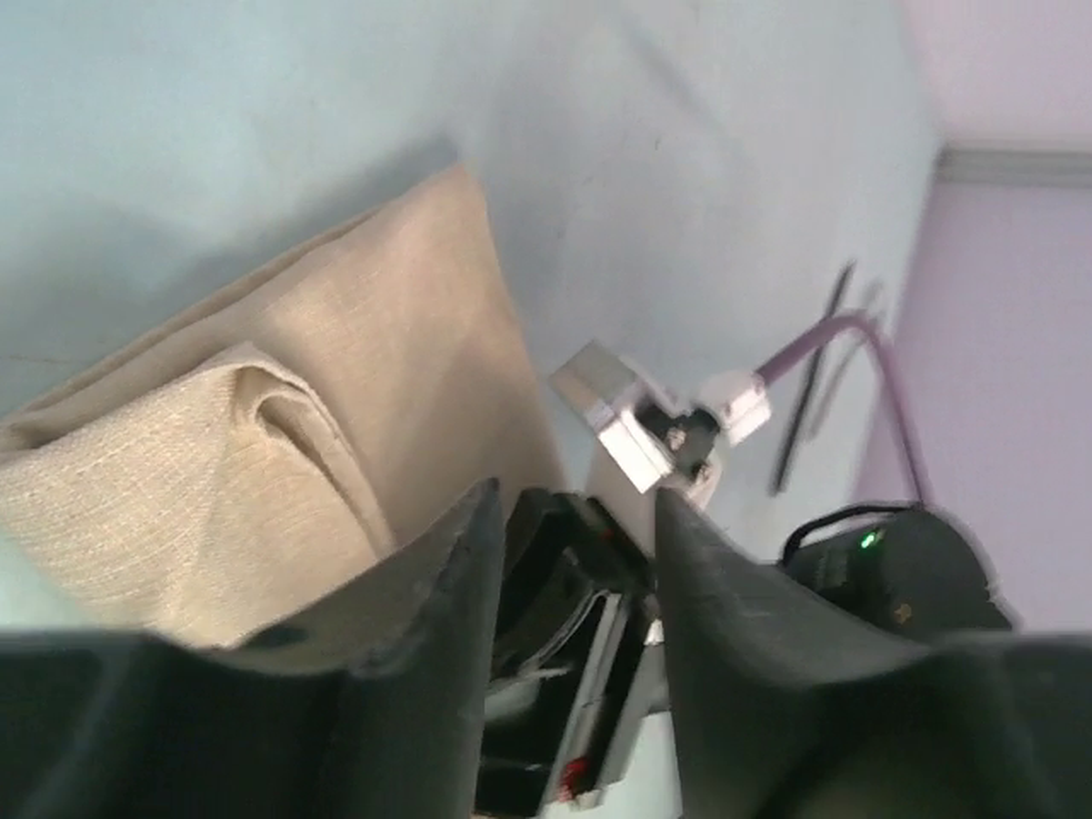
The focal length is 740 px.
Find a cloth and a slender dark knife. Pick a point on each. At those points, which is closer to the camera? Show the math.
Cloth: pixel (256, 451), depth ≈ 19.7 cm
Slender dark knife: pixel (843, 280), depth ≈ 64.0 cm
Depths: 19.7 < 64.0
Answer: cloth
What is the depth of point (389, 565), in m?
0.099
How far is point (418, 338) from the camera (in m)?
0.249
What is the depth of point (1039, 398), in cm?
79.4
